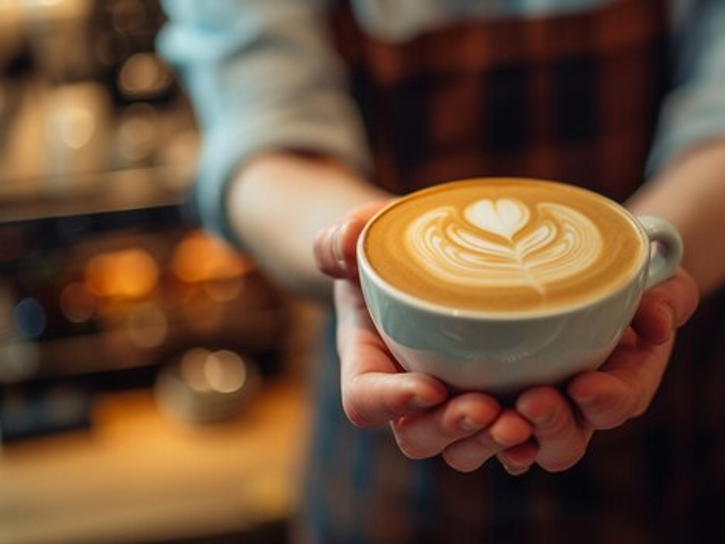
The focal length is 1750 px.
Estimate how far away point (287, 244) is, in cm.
91.2
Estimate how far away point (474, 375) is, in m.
0.650
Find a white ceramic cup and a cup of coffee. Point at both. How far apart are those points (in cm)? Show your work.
White ceramic cup: at (515, 333), depth: about 63.1 cm
Cup of coffee: at (508, 278), depth: about 65.0 cm
Difference across the image: about 2.0 cm
Depth difference = 65.0 - 63.1 = 1.9 cm
Distance = sqrt(difference across the image^2 + depth difference^2) = sqrt(2.0^2 + 1.9^2) = 2.8 cm
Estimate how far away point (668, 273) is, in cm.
70.5
